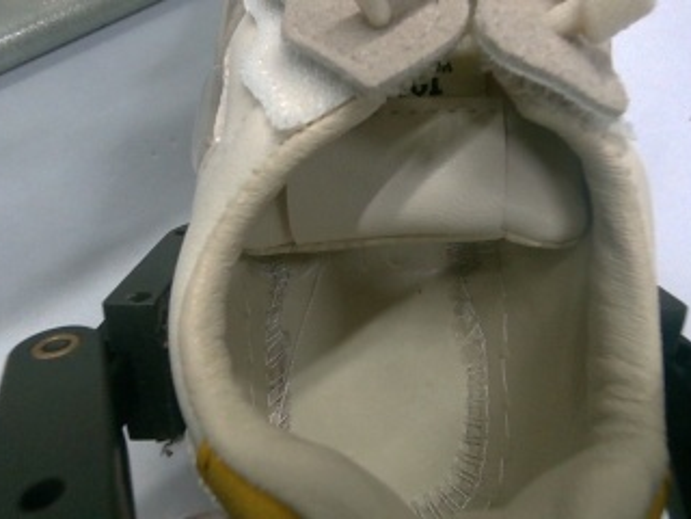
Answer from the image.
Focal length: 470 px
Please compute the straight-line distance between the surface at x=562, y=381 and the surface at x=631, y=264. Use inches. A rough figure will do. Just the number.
1
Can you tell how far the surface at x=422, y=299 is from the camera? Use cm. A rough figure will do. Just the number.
10
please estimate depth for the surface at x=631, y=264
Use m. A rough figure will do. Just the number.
0.06
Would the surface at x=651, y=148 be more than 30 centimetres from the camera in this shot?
no
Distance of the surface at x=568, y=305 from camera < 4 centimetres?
no
